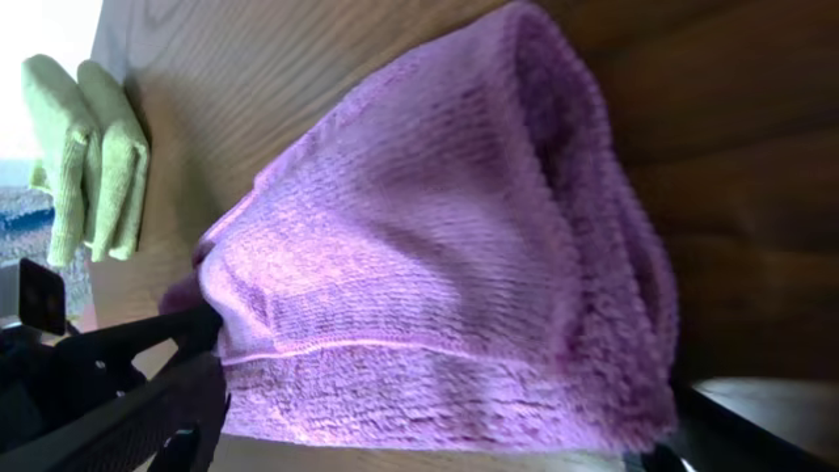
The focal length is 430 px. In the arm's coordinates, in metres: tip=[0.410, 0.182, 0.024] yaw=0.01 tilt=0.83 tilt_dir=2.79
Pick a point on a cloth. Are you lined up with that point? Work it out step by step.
Cloth: at (121, 194)
Going straight down, the gripper lands at: (458, 368)
Gap right in the picture ≈ -0.381 m
Gap up in the picture ≈ 0.022 m
Picture right, in the arm's axes = (cos(yaw), sin(yaw)) = (cos(0.01), sin(0.01)) = (1.000, 0.010)
Picture up, in the arm's axes = (-sin(yaw), cos(yaw)) = (-0.010, 1.000)
Move = gap right × picture right + gap up × picture up = -0.381 × (1.000, 0.010) + 0.022 × (-0.010, 1.000) = (-0.381, 0.018) m
Target = tip + move = (0.410, 0.182) + (-0.381, 0.018) = (0.029, 0.200) m
Length of the move = √((-0.381)² + 0.018²) = 0.381 m
Lined up (within 0.02 m)? 0.381 ≥ 0.02, so no
